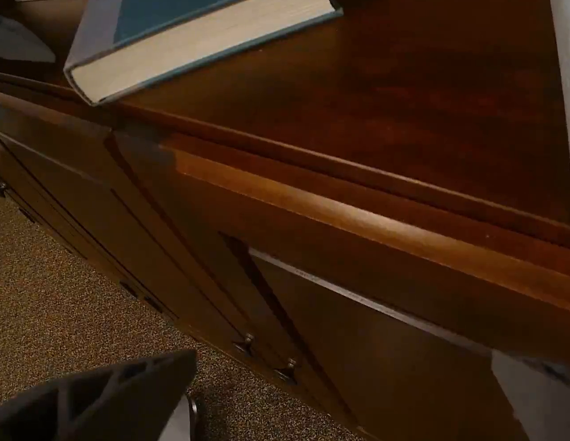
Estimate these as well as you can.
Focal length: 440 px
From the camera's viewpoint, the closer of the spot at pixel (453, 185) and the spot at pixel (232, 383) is the spot at pixel (453, 185).
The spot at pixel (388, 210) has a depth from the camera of 0.163 meters.
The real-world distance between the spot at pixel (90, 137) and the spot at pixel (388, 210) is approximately 0.206 meters.
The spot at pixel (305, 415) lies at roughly 0.856 meters from the camera.
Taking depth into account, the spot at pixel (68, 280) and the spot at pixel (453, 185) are 1.362 meters apart.
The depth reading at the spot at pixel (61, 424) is 0.073 meters.
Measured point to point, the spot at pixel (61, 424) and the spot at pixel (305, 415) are 0.866 meters apart.
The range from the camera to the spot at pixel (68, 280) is 1.299 meters.
